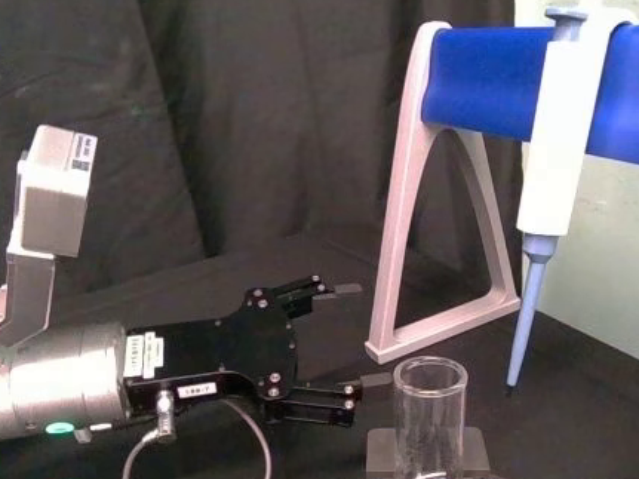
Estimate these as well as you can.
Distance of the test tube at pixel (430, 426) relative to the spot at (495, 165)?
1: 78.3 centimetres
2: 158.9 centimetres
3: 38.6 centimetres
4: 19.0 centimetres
1
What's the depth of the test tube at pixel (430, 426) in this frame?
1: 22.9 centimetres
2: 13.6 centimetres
2
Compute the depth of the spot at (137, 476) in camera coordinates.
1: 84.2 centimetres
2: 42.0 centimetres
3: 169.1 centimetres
2
